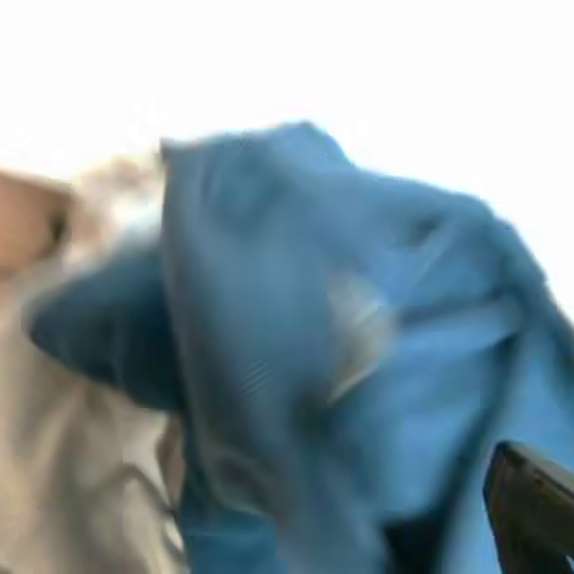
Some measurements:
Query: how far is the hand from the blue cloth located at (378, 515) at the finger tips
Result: Around 8 cm
